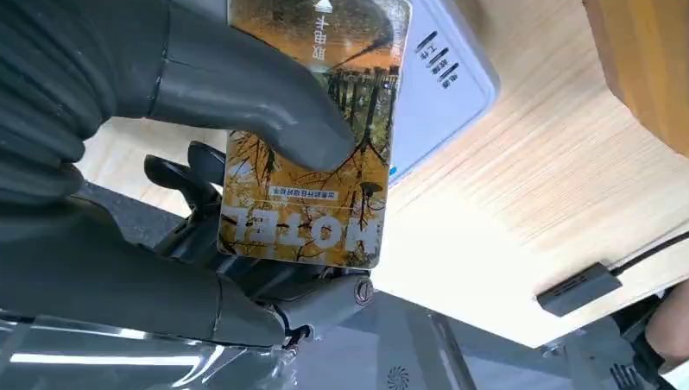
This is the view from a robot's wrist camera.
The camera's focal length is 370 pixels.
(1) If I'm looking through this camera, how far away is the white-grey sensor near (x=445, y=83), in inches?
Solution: 5.7
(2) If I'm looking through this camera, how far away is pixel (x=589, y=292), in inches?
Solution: 16.8
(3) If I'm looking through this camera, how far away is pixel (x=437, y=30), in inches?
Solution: 5.1
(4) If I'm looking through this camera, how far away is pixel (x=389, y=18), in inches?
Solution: 4.5
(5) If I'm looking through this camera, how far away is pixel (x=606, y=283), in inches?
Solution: 16.4
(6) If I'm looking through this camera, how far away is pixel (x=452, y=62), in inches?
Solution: 5.4
